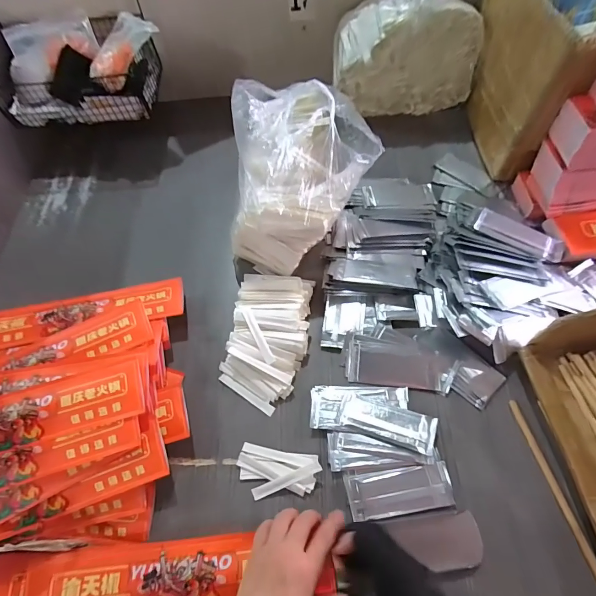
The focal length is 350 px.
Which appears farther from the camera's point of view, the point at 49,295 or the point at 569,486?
the point at 49,295

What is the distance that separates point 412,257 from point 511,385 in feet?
0.749

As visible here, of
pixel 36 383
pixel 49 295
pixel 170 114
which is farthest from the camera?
pixel 170 114

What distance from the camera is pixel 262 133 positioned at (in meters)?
0.455

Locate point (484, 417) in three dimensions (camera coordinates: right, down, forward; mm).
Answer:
(241, 157, 446)

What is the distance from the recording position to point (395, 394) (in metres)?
0.462

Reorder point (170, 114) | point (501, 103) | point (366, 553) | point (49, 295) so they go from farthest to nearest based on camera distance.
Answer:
point (170, 114) → point (501, 103) → point (49, 295) → point (366, 553)

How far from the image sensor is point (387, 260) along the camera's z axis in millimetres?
552

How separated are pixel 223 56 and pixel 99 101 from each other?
275 mm

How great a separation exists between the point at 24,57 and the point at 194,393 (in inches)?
25.64

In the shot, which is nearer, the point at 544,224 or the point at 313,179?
the point at 313,179

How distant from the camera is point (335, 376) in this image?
482 mm

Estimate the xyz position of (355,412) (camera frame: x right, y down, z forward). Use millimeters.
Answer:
(75, 152, 446)

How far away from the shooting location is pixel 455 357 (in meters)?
0.481

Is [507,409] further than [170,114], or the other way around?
[170,114]

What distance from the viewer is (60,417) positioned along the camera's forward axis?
0.403 metres

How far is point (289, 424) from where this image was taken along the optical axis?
45.2 cm

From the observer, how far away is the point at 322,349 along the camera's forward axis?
1.646 feet

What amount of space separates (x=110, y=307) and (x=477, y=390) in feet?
1.731

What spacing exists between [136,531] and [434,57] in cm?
87.5

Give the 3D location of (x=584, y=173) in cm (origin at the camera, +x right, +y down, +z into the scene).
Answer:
(40.9, -17.1, 54.0)

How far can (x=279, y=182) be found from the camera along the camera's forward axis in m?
0.468

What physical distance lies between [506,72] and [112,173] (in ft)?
2.301
